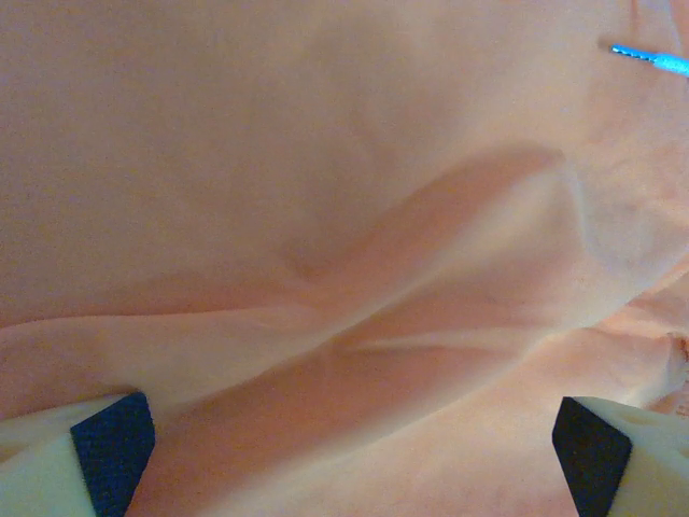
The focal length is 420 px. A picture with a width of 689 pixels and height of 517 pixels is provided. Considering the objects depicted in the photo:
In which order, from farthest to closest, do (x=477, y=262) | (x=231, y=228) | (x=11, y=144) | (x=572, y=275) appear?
(x=572, y=275), (x=477, y=262), (x=231, y=228), (x=11, y=144)

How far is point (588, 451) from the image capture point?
0.284 ft

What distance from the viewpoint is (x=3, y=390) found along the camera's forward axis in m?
0.08

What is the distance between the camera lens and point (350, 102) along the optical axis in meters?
0.11

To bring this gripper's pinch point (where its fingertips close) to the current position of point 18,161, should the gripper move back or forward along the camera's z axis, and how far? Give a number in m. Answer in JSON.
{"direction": "back", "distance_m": 0.021}

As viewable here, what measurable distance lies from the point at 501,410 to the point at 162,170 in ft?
0.54

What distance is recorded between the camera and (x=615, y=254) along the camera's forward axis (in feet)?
0.73

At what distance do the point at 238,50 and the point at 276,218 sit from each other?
39mm

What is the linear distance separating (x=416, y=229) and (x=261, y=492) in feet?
0.29

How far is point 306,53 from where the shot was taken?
0.10 meters

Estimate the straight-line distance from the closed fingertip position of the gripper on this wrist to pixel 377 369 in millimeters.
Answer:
41

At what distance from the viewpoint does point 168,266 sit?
92mm

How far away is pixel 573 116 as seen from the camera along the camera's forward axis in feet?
0.58

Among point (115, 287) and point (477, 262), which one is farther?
point (477, 262)

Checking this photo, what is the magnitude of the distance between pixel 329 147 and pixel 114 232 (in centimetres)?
5.5

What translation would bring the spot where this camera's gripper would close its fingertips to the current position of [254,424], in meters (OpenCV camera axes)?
(-0.025, 0.015, 0.017)

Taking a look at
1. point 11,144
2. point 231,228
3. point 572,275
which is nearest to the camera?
point 11,144

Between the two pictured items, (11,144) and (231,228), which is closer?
(11,144)

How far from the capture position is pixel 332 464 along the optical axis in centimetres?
12.9

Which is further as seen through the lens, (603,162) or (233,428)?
(603,162)

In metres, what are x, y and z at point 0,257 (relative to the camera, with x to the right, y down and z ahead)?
(-0.062, 0.000, 0.075)

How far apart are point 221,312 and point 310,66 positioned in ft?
0.21

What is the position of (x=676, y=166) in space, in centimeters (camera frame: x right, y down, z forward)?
(20.3, -5.6, 25.6)

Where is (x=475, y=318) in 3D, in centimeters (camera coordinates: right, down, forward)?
(4.9, 2.2, 15.8)

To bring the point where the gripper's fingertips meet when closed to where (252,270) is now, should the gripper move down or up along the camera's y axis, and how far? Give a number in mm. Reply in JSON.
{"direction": "up", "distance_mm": 27}

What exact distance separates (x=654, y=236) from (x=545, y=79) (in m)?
0.15

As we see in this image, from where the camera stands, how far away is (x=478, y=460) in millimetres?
176
